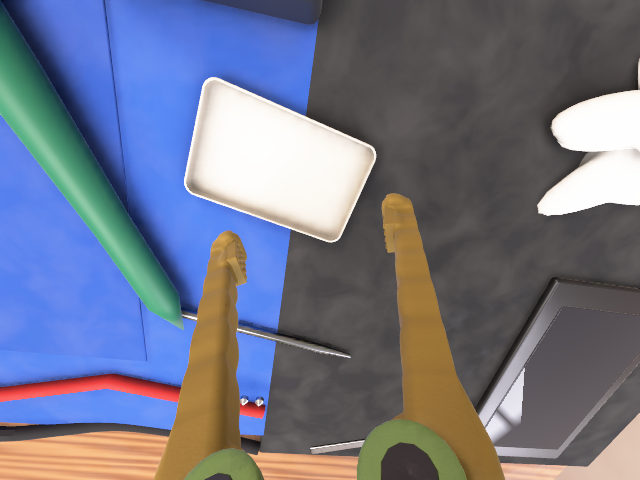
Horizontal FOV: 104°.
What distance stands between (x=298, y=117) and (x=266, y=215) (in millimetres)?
86

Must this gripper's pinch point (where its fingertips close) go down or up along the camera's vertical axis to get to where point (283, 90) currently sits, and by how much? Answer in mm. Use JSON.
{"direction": "up", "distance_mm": 108}

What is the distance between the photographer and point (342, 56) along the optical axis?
0.614ft

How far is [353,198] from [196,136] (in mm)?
136

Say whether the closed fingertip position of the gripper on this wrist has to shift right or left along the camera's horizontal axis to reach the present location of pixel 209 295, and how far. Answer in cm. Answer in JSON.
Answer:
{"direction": "left", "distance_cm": 4.3}

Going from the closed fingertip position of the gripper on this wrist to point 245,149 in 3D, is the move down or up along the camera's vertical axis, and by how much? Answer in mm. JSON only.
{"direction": "up", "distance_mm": 67}

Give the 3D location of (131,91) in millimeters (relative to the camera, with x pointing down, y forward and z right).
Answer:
(-113, 189, -143)

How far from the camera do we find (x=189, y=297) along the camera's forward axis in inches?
10.24

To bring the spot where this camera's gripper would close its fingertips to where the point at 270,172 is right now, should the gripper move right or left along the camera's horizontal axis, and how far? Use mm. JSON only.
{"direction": "left", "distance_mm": 37}

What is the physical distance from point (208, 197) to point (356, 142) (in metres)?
0.132

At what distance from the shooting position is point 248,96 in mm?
190

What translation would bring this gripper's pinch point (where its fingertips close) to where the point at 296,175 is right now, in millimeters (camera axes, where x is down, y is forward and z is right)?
(-48, 43, -15)

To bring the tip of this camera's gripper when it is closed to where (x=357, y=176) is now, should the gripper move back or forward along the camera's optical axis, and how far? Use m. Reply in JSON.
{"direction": "forward", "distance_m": 0.046}

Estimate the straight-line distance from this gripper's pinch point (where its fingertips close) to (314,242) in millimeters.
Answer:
71

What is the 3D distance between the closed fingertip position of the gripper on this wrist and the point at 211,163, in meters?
0.109

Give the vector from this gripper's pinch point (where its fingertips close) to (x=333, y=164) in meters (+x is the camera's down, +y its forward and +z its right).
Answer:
(-0.057, 0.041, 0.017)

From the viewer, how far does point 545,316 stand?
0.282 metres

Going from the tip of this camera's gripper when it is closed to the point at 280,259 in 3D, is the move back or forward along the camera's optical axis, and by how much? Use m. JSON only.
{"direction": "forward", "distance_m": 0.075}

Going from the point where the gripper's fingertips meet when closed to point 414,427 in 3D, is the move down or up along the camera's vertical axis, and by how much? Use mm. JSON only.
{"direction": "down", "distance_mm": 44}

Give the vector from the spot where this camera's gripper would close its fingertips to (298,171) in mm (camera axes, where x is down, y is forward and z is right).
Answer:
(-51, 42, -13)
